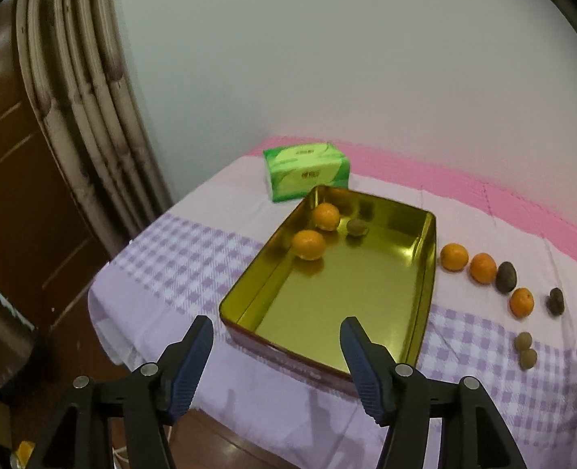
> What's the camera's distance to the point at (91,235)?
0.934 metres
> How far from the camera would you say the checked cloth at (177,259) is?
0.328 metres
> What is the distance between the point at (482,220) and the tissue pack at (307,170), measured point to point?
0.325 metres
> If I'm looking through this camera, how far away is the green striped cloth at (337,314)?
Green striped cloth not found
> Does the camera see the dark fruit at (356,227) from a shorter distance than the point at (344,379)? True or false?
False
